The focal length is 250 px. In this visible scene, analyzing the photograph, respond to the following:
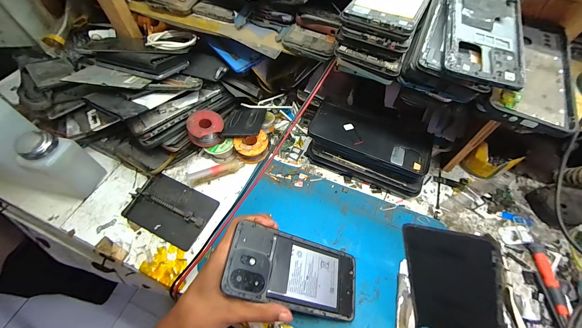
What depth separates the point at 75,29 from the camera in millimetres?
494

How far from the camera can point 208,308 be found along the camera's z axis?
24.6 centimetres

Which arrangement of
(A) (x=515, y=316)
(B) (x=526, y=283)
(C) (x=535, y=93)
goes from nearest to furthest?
(C) (x=535, y=93) → (A) (x=515, y=316) → (B) (x=526, y=283)

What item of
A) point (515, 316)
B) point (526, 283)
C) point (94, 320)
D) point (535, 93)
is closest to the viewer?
point (535, 93)

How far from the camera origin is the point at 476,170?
0.396 metres

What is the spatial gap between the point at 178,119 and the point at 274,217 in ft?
0.706

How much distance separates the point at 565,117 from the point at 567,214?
0.204m

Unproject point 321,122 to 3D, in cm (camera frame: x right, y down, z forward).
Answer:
(4.4, -6.0, 36.8)

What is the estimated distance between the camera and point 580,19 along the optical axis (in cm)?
28.9

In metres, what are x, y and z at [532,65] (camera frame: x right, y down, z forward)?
(0.261, -0.106, 0.273)

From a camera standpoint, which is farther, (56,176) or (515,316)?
(56,176)

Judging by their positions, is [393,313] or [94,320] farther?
[94,320]

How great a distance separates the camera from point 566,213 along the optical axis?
354 millimetres

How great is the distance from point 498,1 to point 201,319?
0.437 meters

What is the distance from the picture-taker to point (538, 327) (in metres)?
0.284

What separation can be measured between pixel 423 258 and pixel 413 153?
6.45 inches

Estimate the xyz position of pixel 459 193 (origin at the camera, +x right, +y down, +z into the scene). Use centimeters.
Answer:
(25.8, 4.5, 38.6)

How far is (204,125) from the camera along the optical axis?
39.1 cm

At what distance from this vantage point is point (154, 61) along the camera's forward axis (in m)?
0.368

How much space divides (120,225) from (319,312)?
29.5 cm

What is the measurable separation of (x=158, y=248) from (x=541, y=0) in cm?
55.5

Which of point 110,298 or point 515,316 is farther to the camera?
point 110,298

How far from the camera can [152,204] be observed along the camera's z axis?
0.370 meters
